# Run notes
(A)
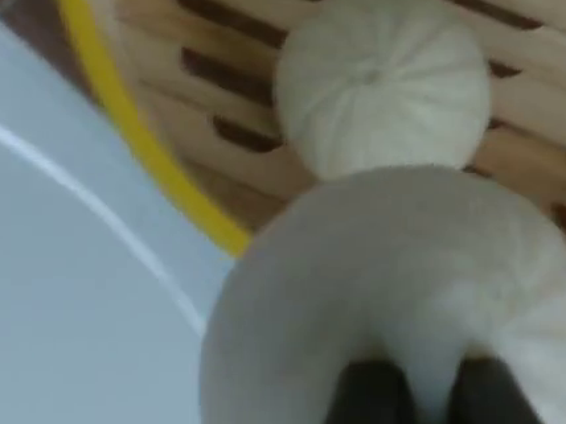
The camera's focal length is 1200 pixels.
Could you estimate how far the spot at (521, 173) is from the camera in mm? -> around 302 millimetres
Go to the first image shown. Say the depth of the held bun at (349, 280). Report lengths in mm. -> around 119 millimetres
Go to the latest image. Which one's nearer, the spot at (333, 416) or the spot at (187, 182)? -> the spot at (333, 416)
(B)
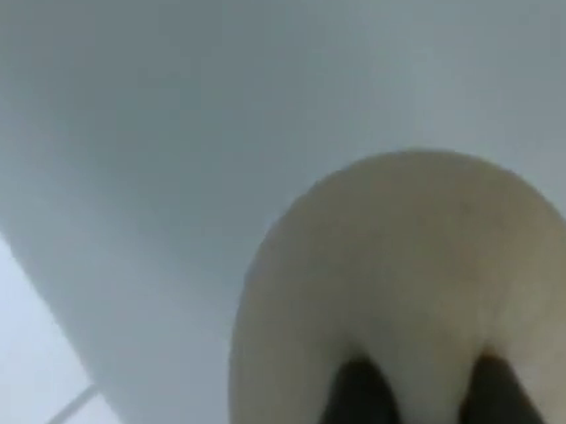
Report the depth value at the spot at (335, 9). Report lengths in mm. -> around 194 millimetres
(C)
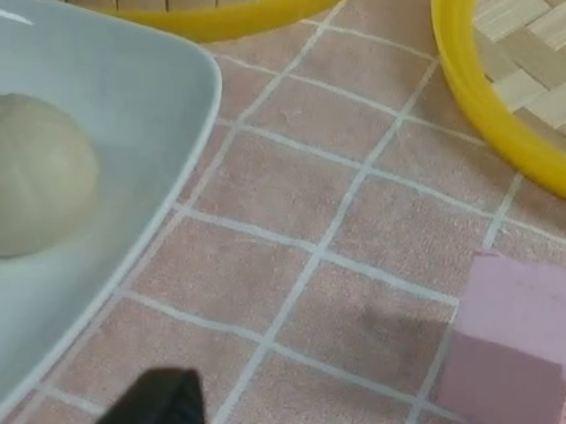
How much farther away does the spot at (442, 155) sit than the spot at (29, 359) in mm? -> around 88 millimetres
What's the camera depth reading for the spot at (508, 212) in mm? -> around 403 millimetres
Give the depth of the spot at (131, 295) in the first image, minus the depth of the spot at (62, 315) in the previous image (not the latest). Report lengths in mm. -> 119 millimetres
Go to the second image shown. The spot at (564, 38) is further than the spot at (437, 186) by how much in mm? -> around 56 millimetres
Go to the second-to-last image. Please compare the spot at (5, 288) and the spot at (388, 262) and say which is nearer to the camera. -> the spot at (388, 262)
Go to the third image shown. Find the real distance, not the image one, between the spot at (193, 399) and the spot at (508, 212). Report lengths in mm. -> around 304 millimetres
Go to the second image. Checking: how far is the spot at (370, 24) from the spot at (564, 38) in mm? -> around 32 millimetres
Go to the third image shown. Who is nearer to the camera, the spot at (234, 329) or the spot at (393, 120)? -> the spot at (234, 329)
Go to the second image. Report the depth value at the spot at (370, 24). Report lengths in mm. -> around 192 millimetres
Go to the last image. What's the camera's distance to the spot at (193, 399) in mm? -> around 112 millimetres
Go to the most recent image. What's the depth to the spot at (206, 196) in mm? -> around 403 millimetres
